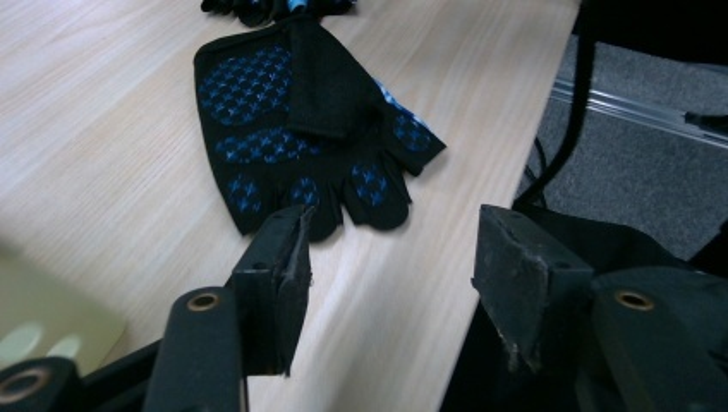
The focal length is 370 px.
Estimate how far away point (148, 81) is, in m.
0.193
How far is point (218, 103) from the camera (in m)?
0.167
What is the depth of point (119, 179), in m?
0.160
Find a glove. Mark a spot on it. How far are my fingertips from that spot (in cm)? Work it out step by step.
Where the fingertips would meet: pixel (395, 230), depth: about 11.4 cm
Glove: pixel (315, 141), depth: about 16.0 cm
Forward = object depth - fingertip depth = 16.0 - 11.4 = 4.6 cm
Right of the fingertips: about -3.1 cm
Down from the fingertips: about -3.5 cm
Distance = sqrt(forward^2 + right^2 + down^2) = sqrt(4.6^2 + (-3.1)^2 + (-3.5)^2) = 6.6 cm
